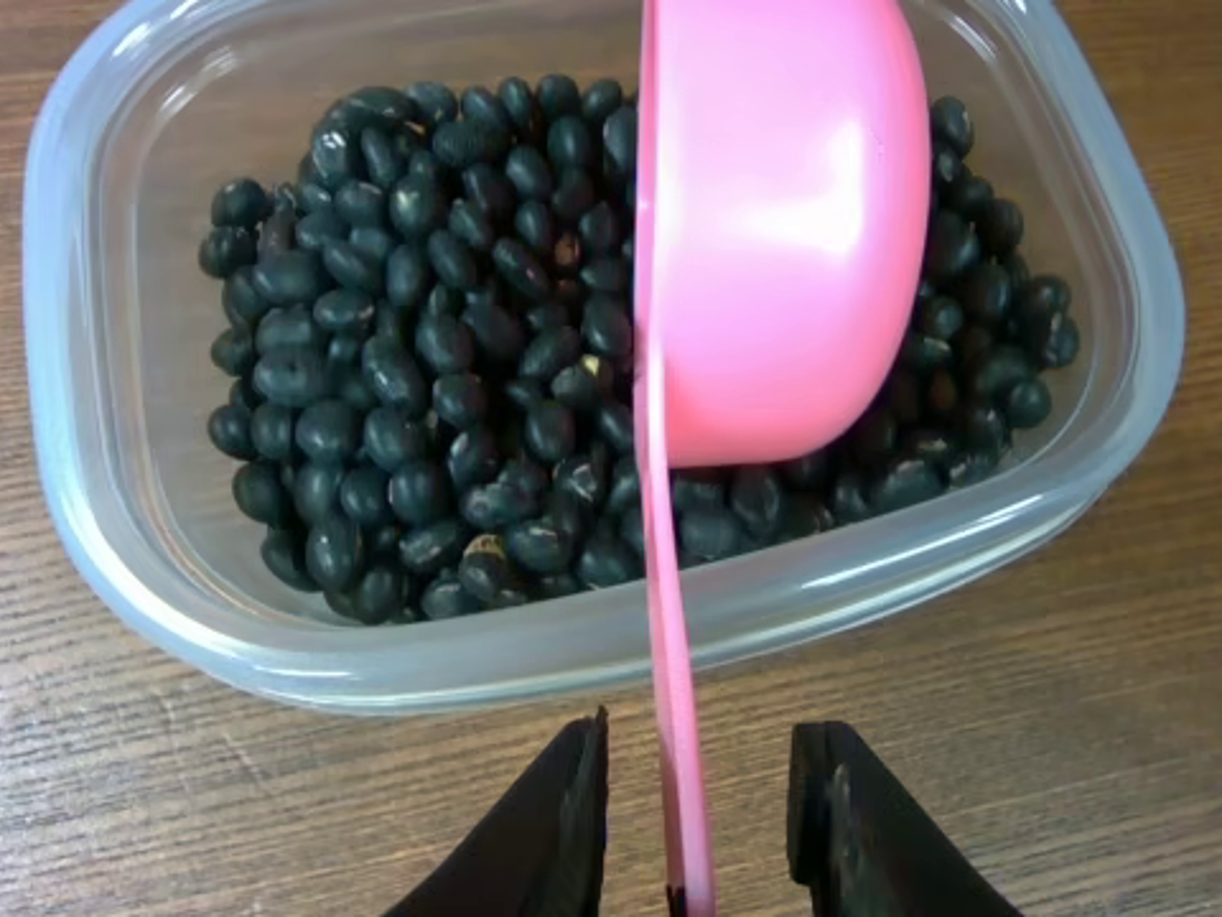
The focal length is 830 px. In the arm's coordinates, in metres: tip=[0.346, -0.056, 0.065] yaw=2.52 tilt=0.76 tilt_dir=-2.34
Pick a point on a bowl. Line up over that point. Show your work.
Bowl: pixel (192, 92)
Spot straight below the gripper: (661, 747)
Error right in the picture ≈ -0.080 m
Error up in the picture ≈ 0.096 m
Picture right, in the arm's axes = (cos(yaw), sin(yaw)) = (cos(2.52), sin(2.52)) = (-0.813, 0.582)
Picture up, in the arm's axes = (-sin(yaw), cos(yaw)) = (-0.582, -0.813)
Move = error right * picture right + error up * picture up = -0.080 * (-0.813, 0.582) + 0.096 * (-0.582, -0.813) = (0.009, -0.125) m
Goal = tip + move = (0.346, -0.056) + (0.009, -0.125) = (0.355, -0.181) m
Distance to move = sqrt(0.009^2 + (-0.125)^2) = 0.125 m
Lined up to begin with (within 0.02 m)? 0.125 >= 0.02, so no
